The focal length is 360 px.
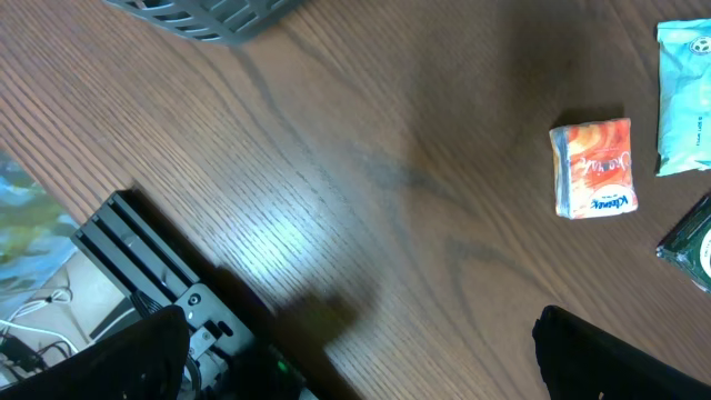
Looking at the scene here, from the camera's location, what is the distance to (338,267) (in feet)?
1.047

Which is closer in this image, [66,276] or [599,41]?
[599,41]

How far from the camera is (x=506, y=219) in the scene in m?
0.309

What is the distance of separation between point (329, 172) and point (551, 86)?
0.200 m

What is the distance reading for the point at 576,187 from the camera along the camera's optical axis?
0.903 feet

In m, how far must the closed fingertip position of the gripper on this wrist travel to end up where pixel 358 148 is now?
0.229

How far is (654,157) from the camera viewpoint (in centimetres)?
29.9

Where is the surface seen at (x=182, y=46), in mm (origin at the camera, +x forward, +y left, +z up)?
(312, 153, 135)

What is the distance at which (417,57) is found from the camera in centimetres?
30.2

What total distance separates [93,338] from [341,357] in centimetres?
23.3

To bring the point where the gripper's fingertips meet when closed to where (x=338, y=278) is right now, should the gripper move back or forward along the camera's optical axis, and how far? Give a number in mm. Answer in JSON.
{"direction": "forward", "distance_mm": 225}

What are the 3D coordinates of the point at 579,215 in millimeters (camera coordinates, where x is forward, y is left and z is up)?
(279, -172, -11)

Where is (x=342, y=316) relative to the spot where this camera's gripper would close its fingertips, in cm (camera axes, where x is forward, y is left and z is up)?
(22.7, 1.3, -6.9)

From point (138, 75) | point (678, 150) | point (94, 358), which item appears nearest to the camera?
point (94, 358)

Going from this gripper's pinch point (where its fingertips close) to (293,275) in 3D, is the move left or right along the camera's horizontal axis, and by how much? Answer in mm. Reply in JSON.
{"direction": "left", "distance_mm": 57}

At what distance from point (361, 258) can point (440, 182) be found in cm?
9.5

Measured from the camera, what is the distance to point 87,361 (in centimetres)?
6.4

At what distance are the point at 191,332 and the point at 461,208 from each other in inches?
9.73

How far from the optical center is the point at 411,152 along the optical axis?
0.308 m

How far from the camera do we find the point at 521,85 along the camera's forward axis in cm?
30.0

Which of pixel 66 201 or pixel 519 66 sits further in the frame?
pixel 66 201

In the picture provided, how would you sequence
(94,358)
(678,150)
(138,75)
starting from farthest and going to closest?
(138,75)
(678,150)
(94,358)

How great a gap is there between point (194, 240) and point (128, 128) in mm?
116

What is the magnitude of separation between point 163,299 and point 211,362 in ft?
0.227

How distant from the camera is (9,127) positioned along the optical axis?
32.5 centimetres

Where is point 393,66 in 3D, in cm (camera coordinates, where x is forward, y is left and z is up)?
(30.4, -3.0, 11.4)
